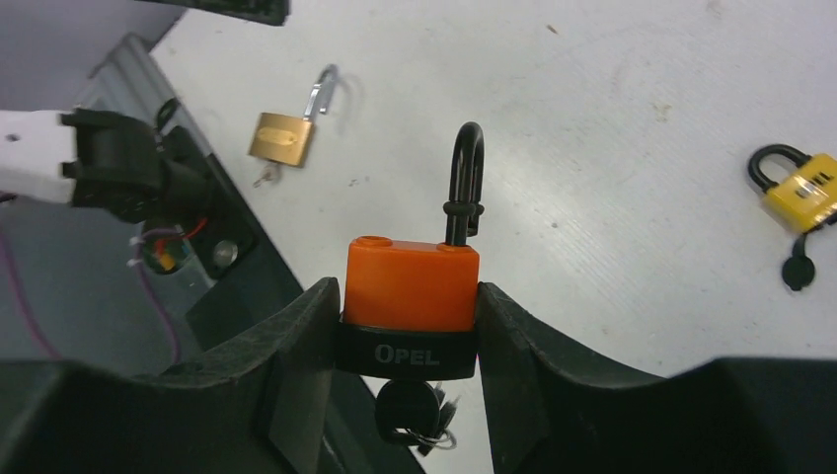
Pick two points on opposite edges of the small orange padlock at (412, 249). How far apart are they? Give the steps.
Real size ≈ 3.9 cm
Endpoints: (350, 246), (477, 253)
Size in the image = √((477 − 350)² + (253 − 246)²) = 127 px
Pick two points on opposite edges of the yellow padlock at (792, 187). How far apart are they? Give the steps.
Real size ≈ 5.8 cm
Endpoints: (792, 147), (792, 226)
Size in the image = 226 − 147 = 79 px
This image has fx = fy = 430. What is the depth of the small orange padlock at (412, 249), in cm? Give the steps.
Depth = focal length × real size / size in the image = 430 × 3.9 / 127 = 13.2 cm
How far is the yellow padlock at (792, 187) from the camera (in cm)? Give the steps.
Depth = focal length × real size / size in the image = 430 × 5.8 / 79 = 31.6 cm
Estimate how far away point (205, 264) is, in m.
0.47
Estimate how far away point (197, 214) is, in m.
0.47
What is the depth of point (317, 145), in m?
0.46
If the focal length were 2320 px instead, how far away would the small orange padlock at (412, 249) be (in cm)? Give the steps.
Depth = focal length × real size / size in the image = 2320 × 3.9 / 127 = 71.2 cm
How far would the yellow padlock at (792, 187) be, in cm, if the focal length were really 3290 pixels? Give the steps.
Depth = focal length × real size / size in the image = 3290 × 5.8 / 79 = 241.5 cm
